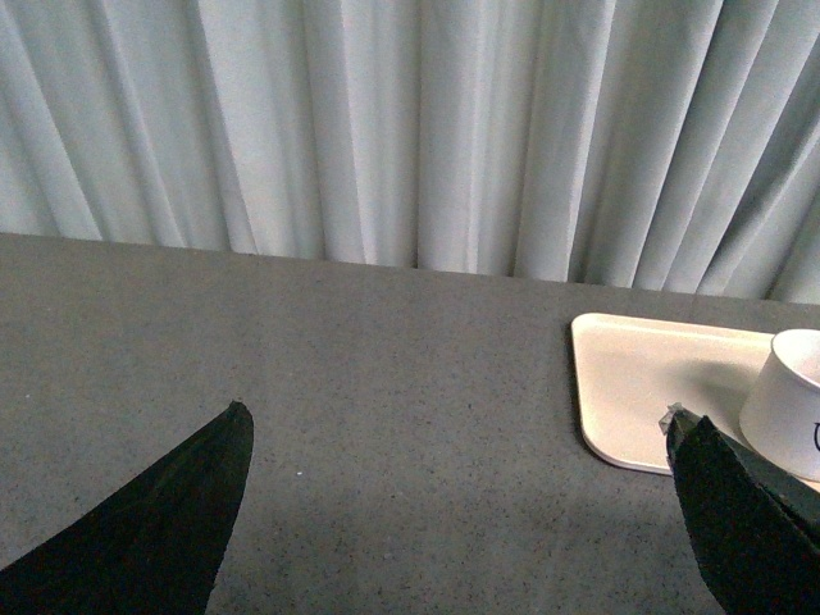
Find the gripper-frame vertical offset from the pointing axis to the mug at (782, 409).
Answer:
Down by 6.9 inches.
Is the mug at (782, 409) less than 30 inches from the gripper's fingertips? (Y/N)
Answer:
Y.
